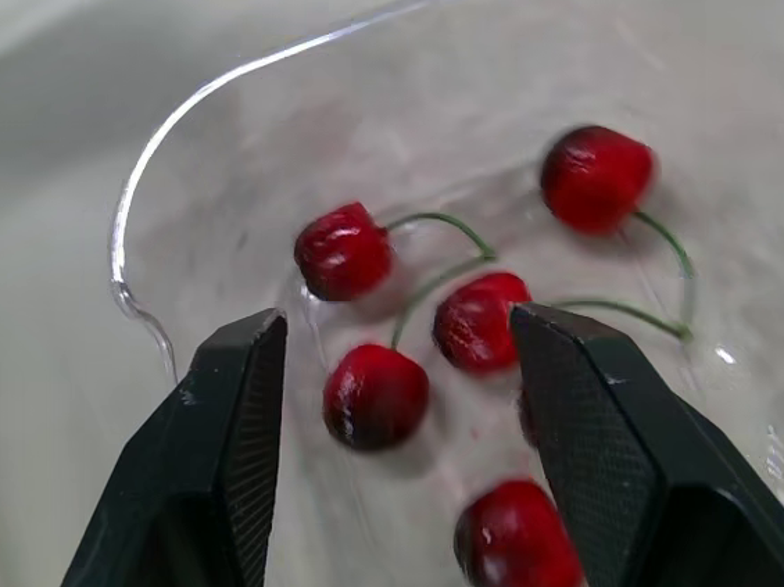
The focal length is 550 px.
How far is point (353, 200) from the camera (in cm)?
19.7
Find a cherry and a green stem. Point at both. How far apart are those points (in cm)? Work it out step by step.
Cherry: at (595, 168), depth ≈ 15.6 cm
Green stem: at (679, 330), depth ≈ 16.0 cm
Difference across the image ≈ 5.5 cm
Depth difference = 16.0 − 15.6 = 0.4 cm
Straight-line distance = √(difference across the image² + depth difference²) = √(5.5² + 0.4²) = 5.5 cm
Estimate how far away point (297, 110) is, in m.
0.22
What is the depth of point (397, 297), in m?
0.18
